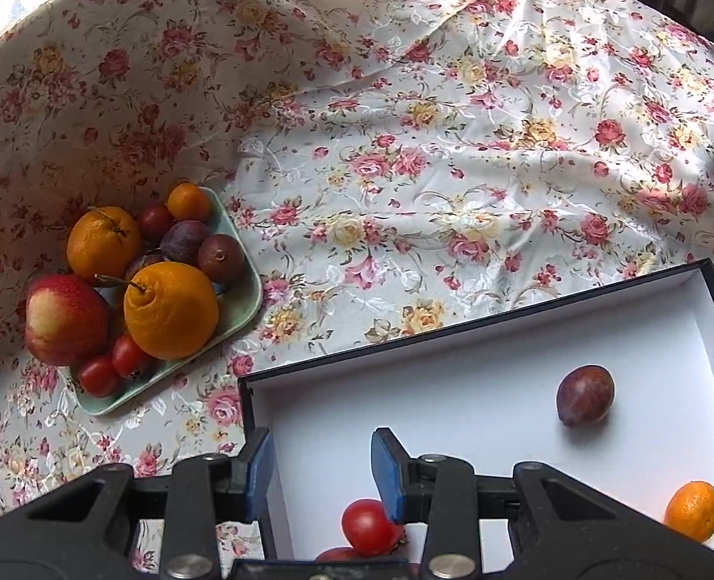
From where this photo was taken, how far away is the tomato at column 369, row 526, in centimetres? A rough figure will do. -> 22
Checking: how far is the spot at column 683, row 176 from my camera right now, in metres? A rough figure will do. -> 0.25
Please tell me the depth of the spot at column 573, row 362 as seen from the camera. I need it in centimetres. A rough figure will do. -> 26
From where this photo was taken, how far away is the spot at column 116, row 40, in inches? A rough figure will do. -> 11
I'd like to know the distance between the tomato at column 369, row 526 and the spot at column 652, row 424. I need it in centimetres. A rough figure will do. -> 19
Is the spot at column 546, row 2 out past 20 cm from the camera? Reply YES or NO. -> YES
